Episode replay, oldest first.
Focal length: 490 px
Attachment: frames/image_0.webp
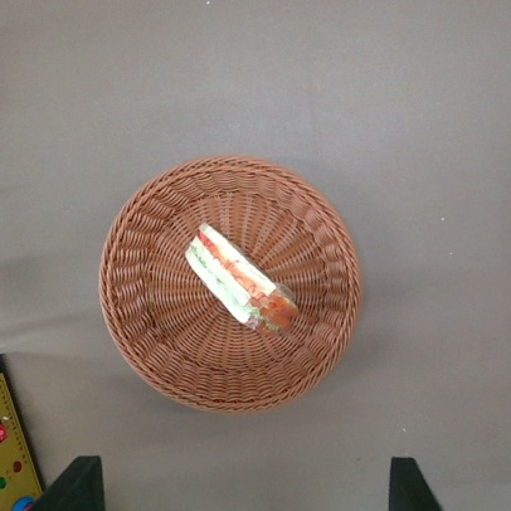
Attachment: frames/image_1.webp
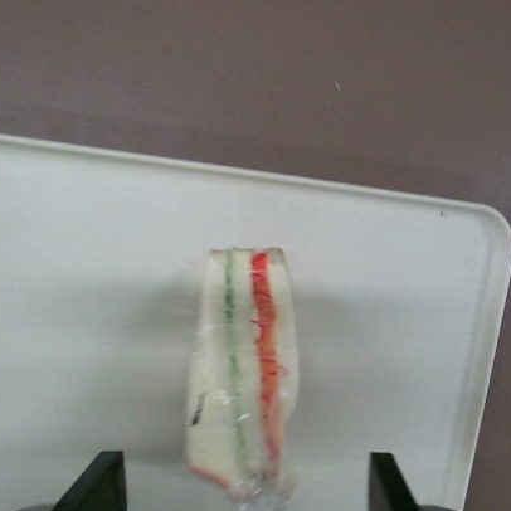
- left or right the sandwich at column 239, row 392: Left
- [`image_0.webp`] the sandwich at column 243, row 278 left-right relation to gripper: Left
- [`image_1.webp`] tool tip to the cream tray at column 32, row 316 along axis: 0.12 meters
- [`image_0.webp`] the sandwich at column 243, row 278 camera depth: 0.49 meters
